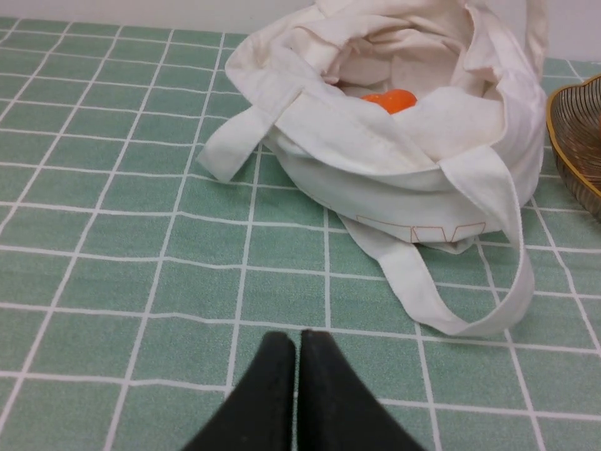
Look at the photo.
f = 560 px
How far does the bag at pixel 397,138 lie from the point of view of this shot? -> 275 mm
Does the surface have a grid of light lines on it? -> Yes, white grid lines.
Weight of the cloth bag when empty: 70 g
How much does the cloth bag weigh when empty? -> The cloth bag weighs 70 g when empty.
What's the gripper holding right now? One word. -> Nothing
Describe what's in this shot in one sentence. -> A white cloth bag with something orange inside sits on a green surface with a white grid pattern, with part of a brown basket-like object at the right edge and dark gripper fingers at the bottom.
